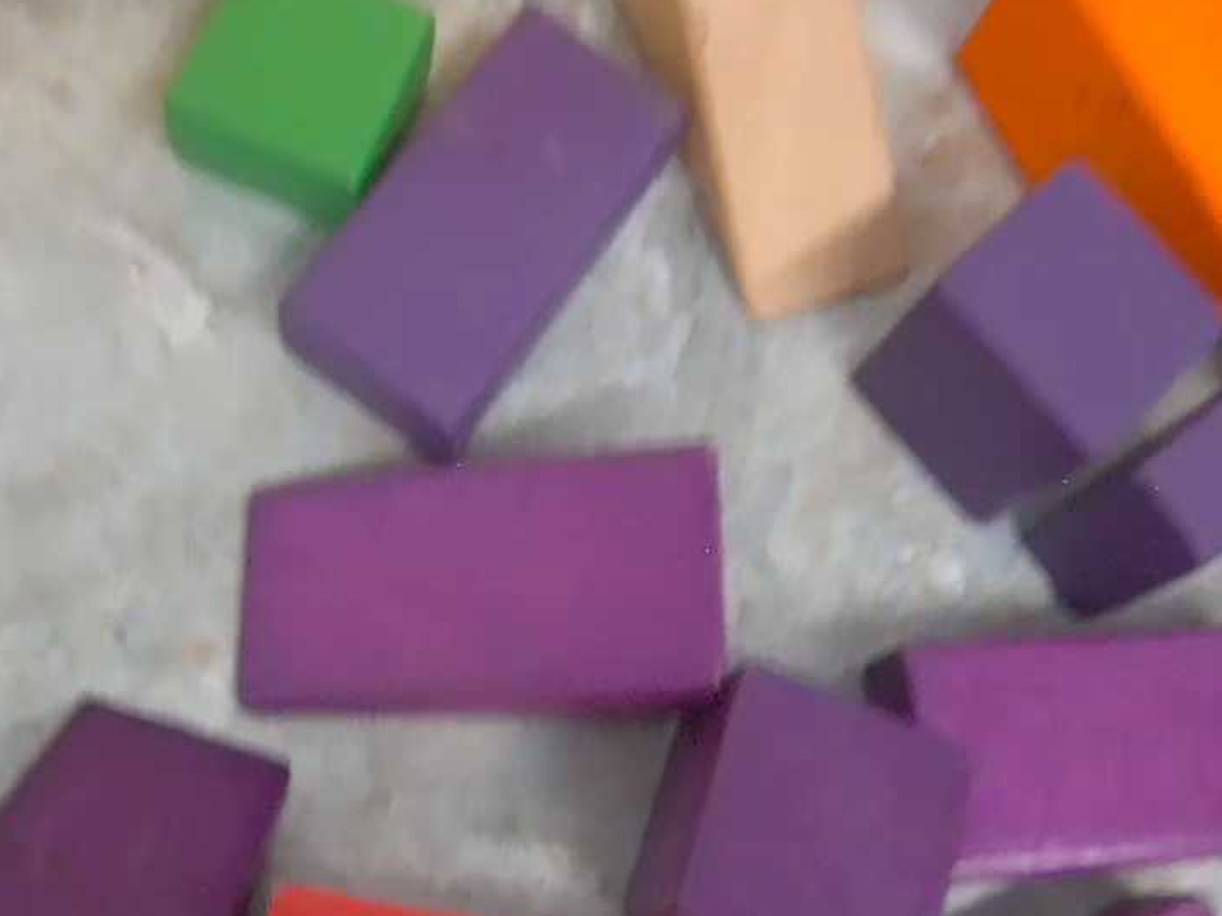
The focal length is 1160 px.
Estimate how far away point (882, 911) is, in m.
0.128
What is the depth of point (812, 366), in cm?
17.7
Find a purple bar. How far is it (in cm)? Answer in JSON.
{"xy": [482, 588], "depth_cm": 14.5}
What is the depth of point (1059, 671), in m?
0.152
